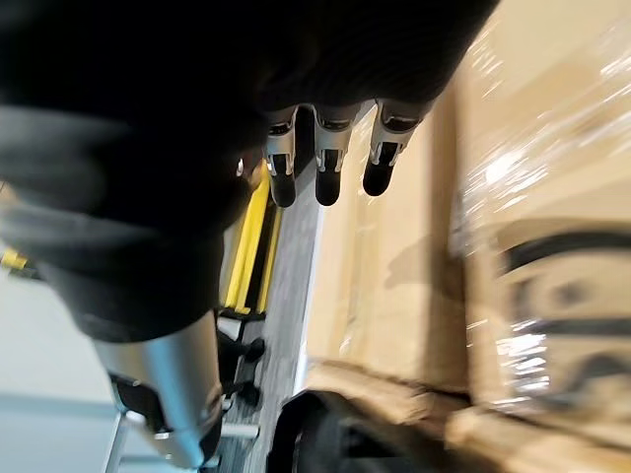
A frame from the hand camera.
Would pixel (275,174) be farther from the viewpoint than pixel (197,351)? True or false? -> True
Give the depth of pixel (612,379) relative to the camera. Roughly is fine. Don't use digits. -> Eleven centimetres
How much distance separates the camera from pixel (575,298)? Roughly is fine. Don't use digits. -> Thirteen centimetres
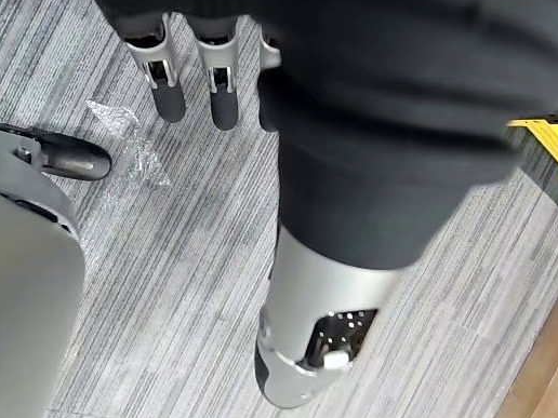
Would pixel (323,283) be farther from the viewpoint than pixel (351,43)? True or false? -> True
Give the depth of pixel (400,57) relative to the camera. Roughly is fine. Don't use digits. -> Six centimetres
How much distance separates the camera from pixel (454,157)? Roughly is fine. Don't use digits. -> Seven centimetres
